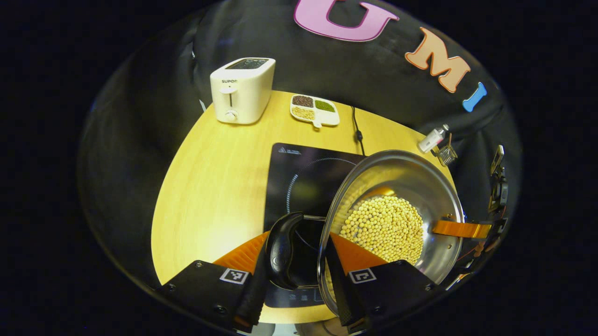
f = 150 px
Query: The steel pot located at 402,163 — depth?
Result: 17.5 centimetres
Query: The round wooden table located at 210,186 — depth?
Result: 25.0 centimetres
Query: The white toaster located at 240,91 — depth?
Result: 25.4 centimetres
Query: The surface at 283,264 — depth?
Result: 9.3 centimetres
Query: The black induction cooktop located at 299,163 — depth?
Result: 25.7 centimetres
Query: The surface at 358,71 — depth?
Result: 35.4 centimetres
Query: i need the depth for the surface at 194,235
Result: 19.4 centimetres
